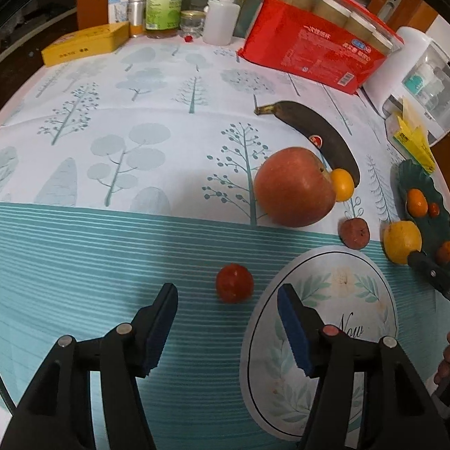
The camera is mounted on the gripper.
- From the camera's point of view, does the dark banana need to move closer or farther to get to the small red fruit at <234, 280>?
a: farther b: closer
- b
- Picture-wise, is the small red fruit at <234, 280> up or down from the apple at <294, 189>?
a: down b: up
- a
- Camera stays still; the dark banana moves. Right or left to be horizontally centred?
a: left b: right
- a
